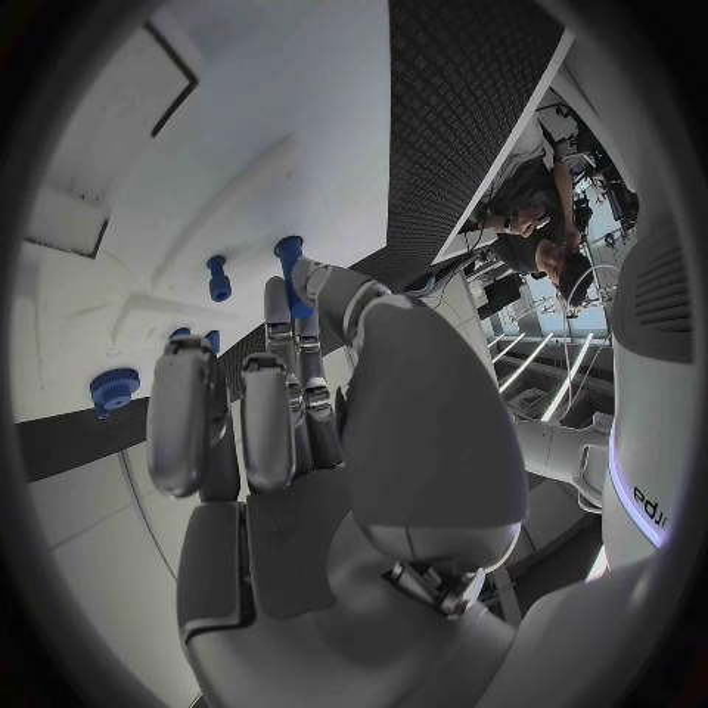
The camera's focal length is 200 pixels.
### How big is the depth gap between the spot at pixel (463, 162) and the spot at pixel (314, 140)?
57 millimetres

### What distance separates the spot at pixel (260, 325) from the camera?
245 millimetres

### I want to know how far the spot at pixel (350, 245) is from the camera.
183 millimetres

### Any idea how far the spot at pixel (360, 198) is from the spot at pixel (350, 245)?
56 millimetres

